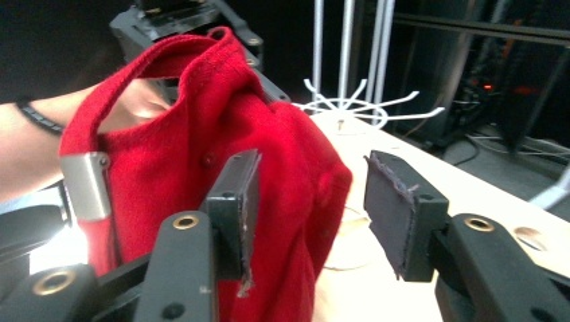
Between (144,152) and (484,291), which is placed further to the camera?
(144,152)

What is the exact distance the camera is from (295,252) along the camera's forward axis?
14.9 centimetres

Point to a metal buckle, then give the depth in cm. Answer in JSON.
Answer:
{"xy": [84, 184], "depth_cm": 11.9}

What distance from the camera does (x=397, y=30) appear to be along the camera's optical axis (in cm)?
155.0

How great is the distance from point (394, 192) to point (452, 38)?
1.743 metres

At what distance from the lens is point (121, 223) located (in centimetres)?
12.6

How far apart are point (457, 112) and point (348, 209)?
5.461 feet

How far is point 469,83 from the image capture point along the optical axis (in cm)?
181.7

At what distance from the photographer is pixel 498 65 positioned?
1778 millimetres

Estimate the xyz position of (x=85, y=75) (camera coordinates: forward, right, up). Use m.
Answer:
(0.940, -0.645, 0.276)

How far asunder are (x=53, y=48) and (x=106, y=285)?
1.096 meters

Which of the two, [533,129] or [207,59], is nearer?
[207,59]

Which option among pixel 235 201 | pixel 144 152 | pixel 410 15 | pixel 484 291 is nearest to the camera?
pixel 484 291

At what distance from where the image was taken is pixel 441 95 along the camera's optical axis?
5.373 feet

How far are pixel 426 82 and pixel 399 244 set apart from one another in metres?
1.840

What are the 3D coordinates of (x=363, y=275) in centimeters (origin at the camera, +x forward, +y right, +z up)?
(39.2, 10.7, -15.5)

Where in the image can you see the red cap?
(222, 161)

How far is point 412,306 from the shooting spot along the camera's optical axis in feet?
1.165

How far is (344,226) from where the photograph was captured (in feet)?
1.540
